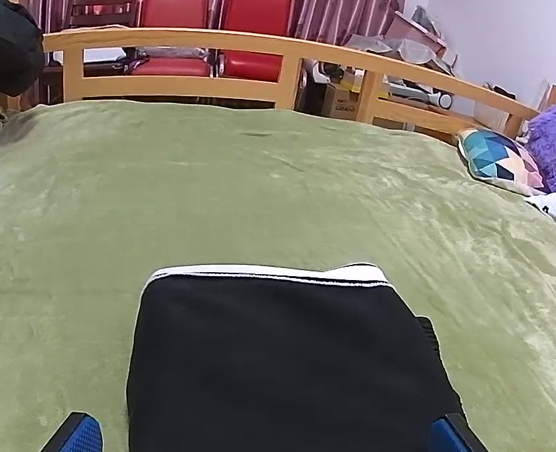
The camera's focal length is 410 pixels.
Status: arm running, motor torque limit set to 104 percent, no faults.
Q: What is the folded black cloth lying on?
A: The green bed cover
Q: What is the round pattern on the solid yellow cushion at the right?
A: It's multicoloured with geometric shapes, not solid yellow.
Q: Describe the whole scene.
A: A folded black cloth with a white edge lies on a bed with a soft green cover. A wooden rail runs along the far side of the bed, with red chairs and a curtain behind it. A patterned cushion and something fluffy and purple are at the right, and blue-and-black gripper tips show at the bottom corners.
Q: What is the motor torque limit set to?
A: 104 percent
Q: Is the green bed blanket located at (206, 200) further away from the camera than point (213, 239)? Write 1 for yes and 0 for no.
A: 1
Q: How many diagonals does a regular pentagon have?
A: A regular pentagon has five diagonals.
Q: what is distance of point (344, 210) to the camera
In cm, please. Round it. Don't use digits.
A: Seventy-seven centimetres
